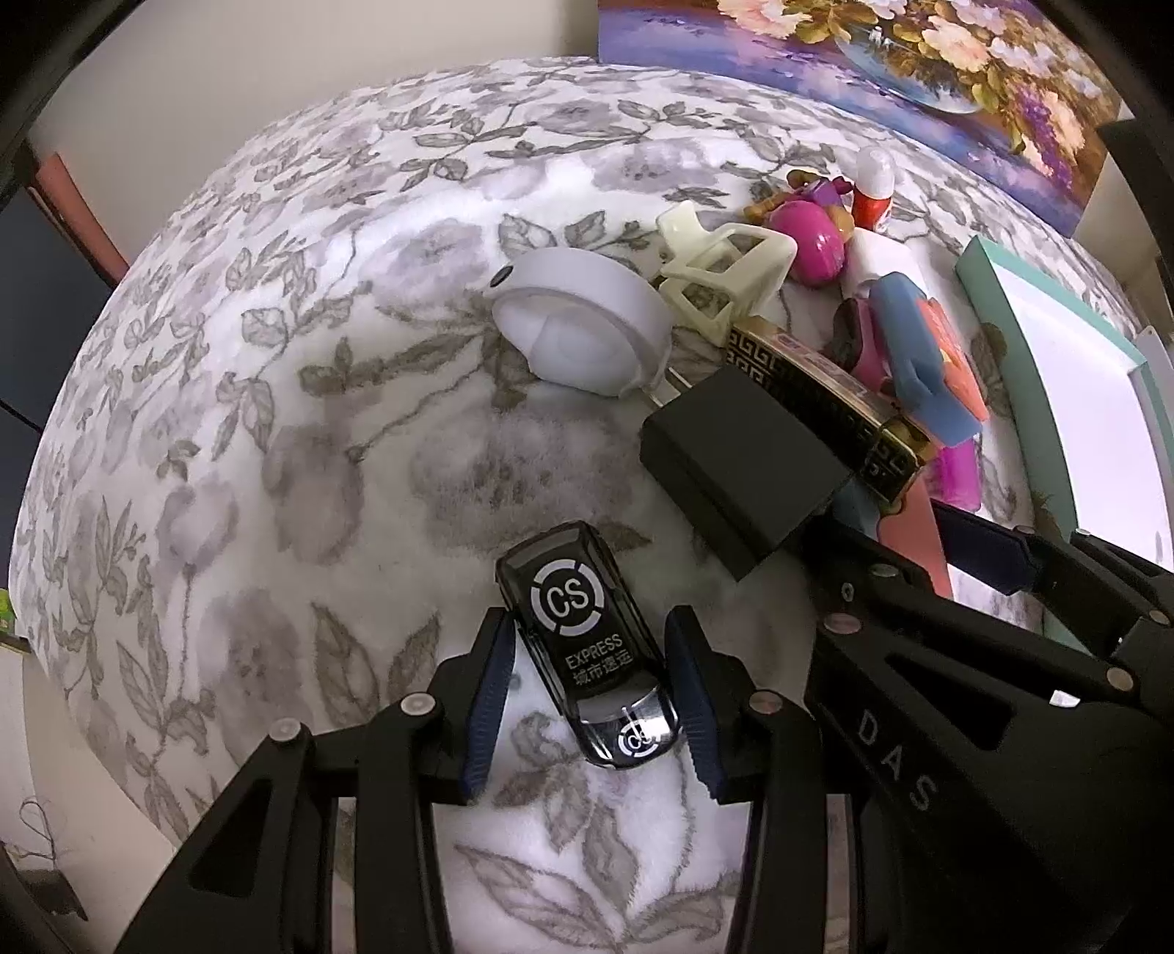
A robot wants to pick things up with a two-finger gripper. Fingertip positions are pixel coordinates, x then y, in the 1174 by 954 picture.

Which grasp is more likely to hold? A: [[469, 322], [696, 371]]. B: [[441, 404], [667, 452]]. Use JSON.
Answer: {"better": "A", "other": "misses"}

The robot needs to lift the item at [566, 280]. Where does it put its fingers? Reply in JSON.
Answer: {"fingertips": [[481, 320], [686, 355]]}

